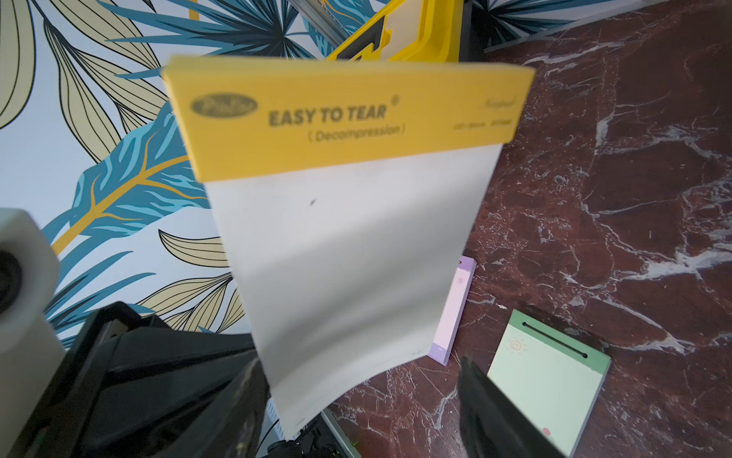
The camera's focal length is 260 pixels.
range to pixel 327,128:
0.06 metres
pixel 251,287 camera depth:
0.08 metres
distance from camera to pixel 628,278:
0.27 metres
pixel 271,144/pixel 182,423 closer to camera:
pixel 271,144
camera-to-pixel 275,249 distance:
0.07 metres
3D distance between pixel 327,128 and pixel 275,249:
0.03 metres
depth reading for pixel 172,380:
0.11 metres
